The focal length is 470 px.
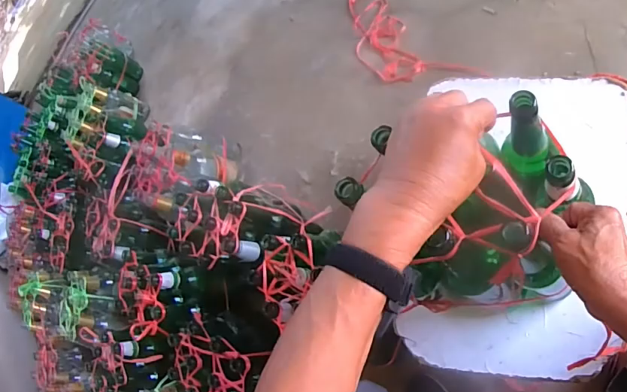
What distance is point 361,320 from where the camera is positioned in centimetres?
31.3

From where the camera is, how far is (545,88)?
2.090 feet

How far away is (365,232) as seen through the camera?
1.126 feet

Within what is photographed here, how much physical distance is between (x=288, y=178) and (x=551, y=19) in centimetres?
72.6

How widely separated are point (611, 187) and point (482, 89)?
253mm

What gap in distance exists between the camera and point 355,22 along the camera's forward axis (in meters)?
1.19

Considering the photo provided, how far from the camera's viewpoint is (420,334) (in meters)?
0.63

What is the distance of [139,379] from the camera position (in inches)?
41.44

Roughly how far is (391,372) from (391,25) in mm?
822

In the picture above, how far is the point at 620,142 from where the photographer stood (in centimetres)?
55.7

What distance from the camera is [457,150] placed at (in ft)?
1.10

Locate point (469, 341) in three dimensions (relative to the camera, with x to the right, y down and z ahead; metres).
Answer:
(0.209, 0.204, 0.594)

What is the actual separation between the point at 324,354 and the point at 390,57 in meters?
0.92

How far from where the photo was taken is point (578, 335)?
20.21 inches

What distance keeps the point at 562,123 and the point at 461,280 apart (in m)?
0.32

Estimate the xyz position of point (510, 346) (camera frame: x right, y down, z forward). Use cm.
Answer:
(25.7, 20.6, 56.2)

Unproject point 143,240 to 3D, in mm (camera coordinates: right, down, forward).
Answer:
(-471, 108, 1195)
